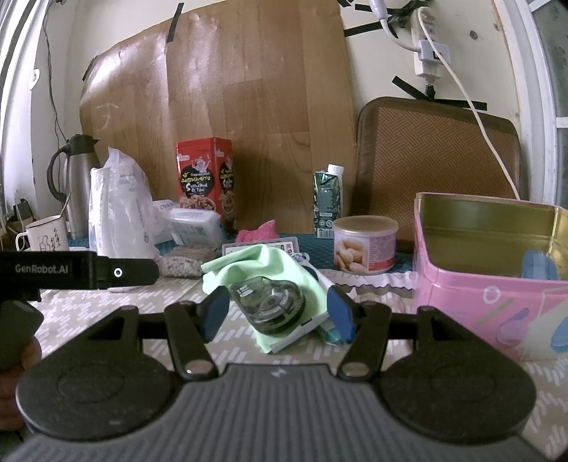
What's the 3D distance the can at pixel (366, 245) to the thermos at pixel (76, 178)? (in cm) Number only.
65.3

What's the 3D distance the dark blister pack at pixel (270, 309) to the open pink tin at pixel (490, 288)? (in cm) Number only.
15.8

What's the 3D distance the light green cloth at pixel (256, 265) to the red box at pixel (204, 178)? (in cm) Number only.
25.7

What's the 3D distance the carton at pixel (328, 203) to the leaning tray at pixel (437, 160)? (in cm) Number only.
22.5

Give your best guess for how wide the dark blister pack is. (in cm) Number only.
4.8

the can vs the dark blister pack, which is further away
can

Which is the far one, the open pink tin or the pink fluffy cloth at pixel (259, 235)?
pink fluffy cloth

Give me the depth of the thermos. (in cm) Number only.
51.2

